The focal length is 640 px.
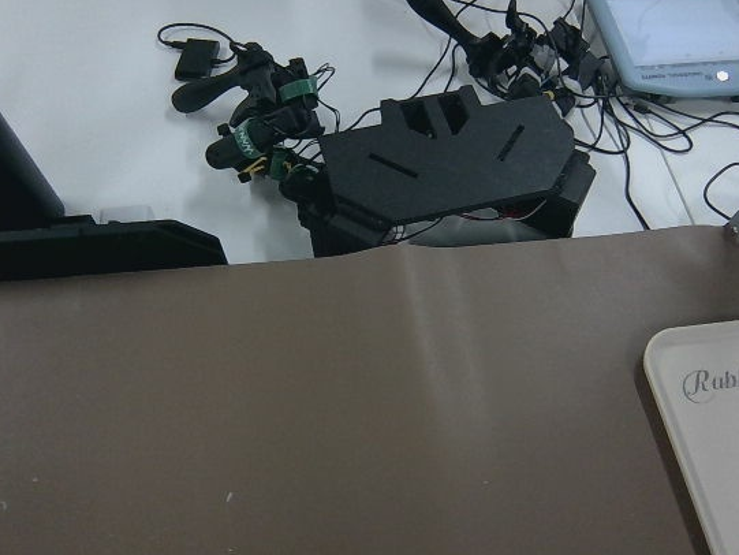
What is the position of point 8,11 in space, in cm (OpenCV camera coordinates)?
(-51.3, -37.9, 91.0)

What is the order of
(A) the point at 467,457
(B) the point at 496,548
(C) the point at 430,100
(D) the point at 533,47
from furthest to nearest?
(D) the point at 533,47, (C) the point at 430,100, (A) the point at 467,457, (B) the point at 496,548

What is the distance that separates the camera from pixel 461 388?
0.513m

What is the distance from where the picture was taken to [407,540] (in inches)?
17.94

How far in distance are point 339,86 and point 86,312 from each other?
45.4 cm

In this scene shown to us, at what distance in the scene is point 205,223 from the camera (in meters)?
0.726

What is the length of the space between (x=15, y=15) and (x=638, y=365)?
93.2cm

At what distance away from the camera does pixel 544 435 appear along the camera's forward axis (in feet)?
1.621

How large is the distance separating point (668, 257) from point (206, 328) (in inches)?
16.46

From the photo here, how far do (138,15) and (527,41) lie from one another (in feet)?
1.792

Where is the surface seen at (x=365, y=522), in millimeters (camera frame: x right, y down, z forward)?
(-3, 178, 462)

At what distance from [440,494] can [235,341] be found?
20.7 cm

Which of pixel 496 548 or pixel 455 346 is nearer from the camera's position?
pixel 496 548

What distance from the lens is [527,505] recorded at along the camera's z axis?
1.534ft

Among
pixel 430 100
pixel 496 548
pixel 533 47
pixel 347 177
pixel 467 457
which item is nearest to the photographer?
pixel 496 548

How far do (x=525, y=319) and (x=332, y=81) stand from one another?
0.461 meters

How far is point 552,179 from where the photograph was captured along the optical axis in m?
0.597

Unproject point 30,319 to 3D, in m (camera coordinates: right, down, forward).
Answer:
(-0.288, 0.035, 0.546)

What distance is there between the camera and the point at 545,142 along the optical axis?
0.620 meters

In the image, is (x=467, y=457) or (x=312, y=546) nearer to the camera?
(x=312, y=546)

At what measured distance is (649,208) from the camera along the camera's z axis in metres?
0.739

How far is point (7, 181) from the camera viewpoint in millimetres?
638

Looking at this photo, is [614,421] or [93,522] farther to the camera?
[614,421]
